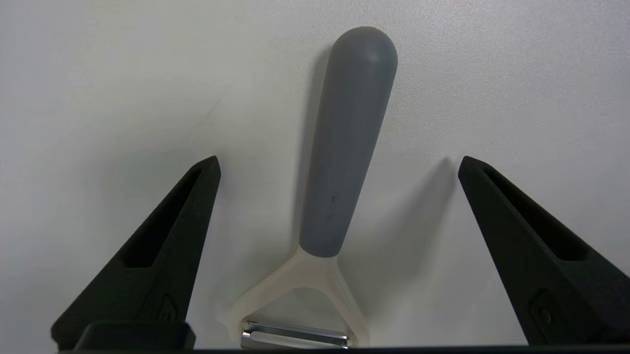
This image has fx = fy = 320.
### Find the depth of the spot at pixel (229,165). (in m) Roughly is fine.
Depth: 0.13 metres.

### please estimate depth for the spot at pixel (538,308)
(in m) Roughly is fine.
It's about 0.08 metres away.

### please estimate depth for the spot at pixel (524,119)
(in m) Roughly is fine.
I'd estimate 0.13 metres.

